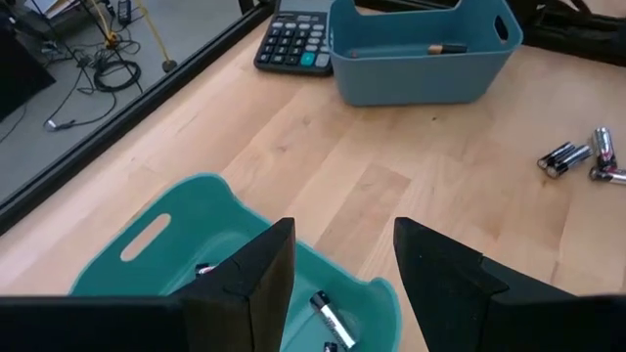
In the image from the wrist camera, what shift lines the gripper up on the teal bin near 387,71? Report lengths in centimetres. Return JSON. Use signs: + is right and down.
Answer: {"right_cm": 6.7, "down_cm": -4.8}
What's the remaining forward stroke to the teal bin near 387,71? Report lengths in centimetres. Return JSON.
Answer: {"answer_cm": 26.5}
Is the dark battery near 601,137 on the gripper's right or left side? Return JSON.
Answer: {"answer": "right"}
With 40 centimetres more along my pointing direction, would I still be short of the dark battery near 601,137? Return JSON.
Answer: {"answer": false}
